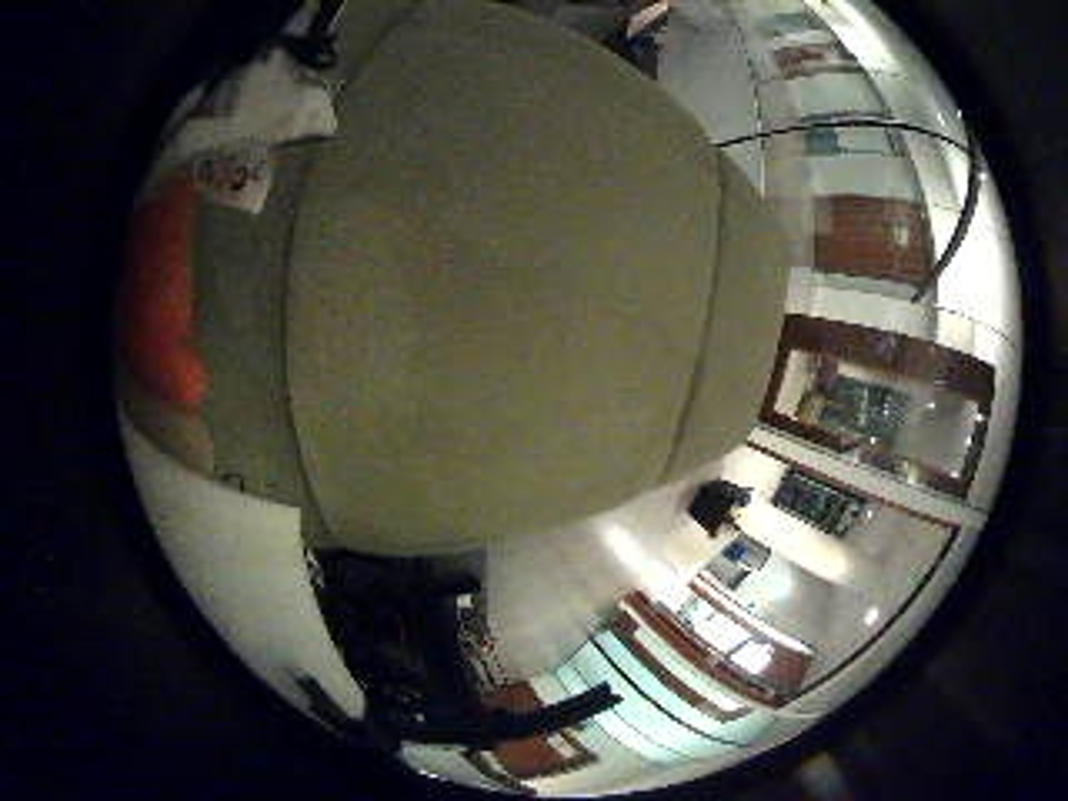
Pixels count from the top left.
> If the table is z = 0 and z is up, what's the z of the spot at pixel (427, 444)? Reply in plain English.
It's 0.0 cm up.
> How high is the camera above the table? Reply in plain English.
It's 22.9 cm up.
